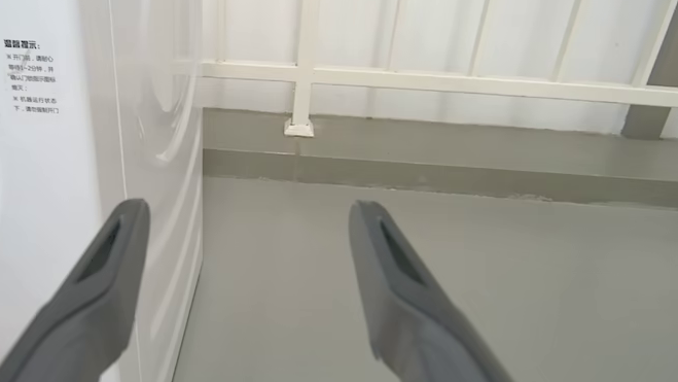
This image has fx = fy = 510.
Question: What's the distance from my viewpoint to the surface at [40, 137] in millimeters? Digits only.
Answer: 288

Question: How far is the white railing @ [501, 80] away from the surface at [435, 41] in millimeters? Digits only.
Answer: 166

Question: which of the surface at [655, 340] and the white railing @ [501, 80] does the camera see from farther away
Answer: white railing @ [501, 80]

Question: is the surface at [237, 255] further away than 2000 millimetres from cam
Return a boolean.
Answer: False

